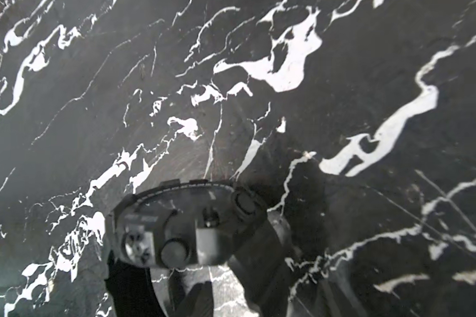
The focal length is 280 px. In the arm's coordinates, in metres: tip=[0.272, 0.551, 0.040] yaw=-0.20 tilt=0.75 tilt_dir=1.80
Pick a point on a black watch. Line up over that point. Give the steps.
Black watch: pixel (181, 225)
Spot straight below the gripper: (284, 296)
Error right in the picture ≈ -0.025 m
Error up in the picture ≈ 0.022 m
Picture right, in the arm's axes = (cos(yaw), sin(yaw)) = (cos(-0.20), sin(-0.20)) = (0.980, -0.199)
Picture up, in the arm's axes = (-sin(yaw), cos(yaw)) = (0.199, 0.980)
Move = error right * picture right + error up * picture up = -0.025 * (0.980, -0.199) + 0.022 * (0.199, 0.980) = (-0.020, 0.027) m
Goal = tip + move = (0.272, 0.551) + (-0.020, 0.027) = (0.252, 0.578) m
Distance to move = sqrt((-0.020)^2 + 0.027^2) = 0.034 m
Already lined up (within 0.02 m)? 0.034 >= 0.02, so no
